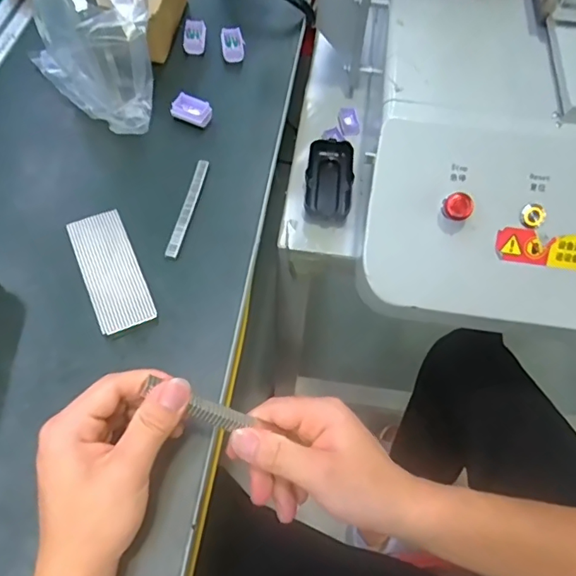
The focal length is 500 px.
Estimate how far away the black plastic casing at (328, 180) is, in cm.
58.2
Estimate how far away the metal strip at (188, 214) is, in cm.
44.2
